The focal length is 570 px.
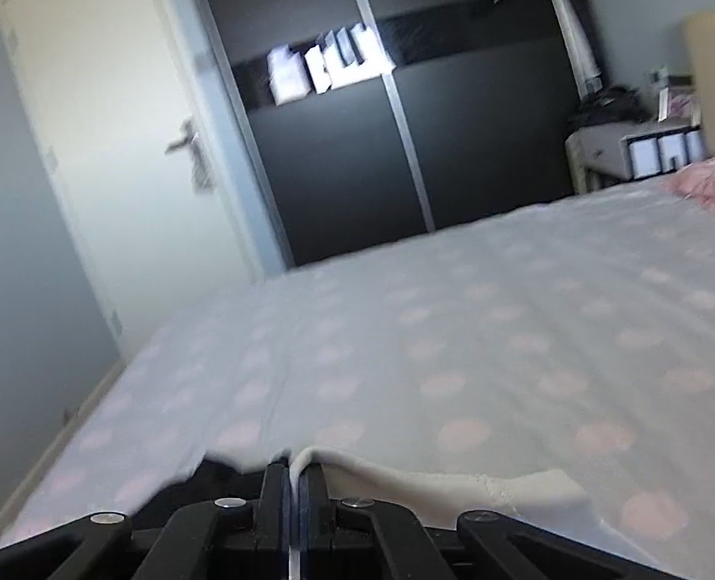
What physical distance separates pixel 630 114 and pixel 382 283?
1.496 meters

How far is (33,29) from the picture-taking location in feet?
7.393

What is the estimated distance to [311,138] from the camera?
2498mm

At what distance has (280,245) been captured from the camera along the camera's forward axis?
8.626ft

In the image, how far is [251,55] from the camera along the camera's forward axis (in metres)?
2.381

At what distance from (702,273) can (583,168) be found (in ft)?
4.787

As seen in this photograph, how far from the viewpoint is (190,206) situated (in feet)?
8.371

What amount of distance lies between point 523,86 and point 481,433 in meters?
2.160

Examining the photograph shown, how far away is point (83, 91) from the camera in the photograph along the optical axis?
2.369 metres

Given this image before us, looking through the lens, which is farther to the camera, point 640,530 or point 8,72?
point 8,72

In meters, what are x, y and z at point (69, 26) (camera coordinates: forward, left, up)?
(2.263, 1.330, 1.306)

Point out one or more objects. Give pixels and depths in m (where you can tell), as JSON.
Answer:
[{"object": "bed", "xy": [523, 329], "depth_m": 0.940}, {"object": "white garment", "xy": [507, 493]}]

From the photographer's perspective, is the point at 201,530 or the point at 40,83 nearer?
the point at 201,530

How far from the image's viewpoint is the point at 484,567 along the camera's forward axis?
0.078 m

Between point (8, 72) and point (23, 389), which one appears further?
point (8, 72)

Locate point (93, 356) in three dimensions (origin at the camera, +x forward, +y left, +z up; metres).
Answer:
(2.475, 1.243, -0.301)

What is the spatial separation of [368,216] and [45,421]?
5.474 feet

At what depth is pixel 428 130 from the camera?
2.495 meters
